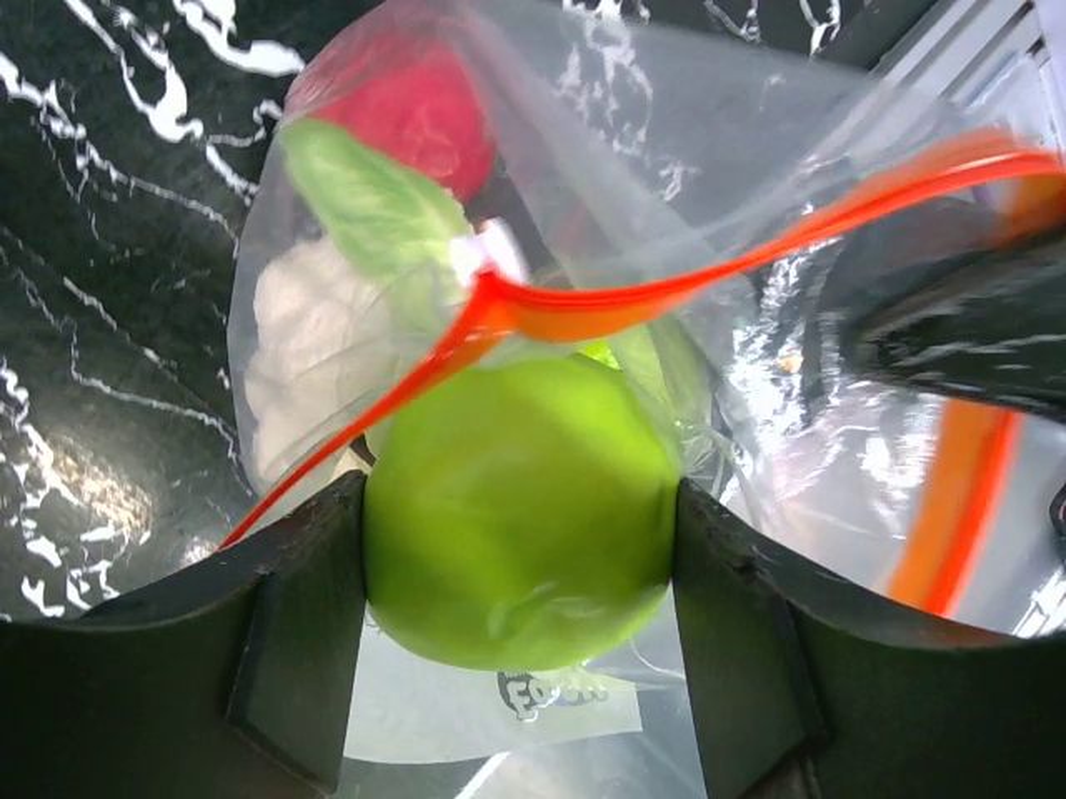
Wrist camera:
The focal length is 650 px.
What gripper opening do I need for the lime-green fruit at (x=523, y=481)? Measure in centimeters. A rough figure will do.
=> About 6 centimeters across.
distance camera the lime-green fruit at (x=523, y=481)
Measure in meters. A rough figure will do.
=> It's about 0.12 meters away.
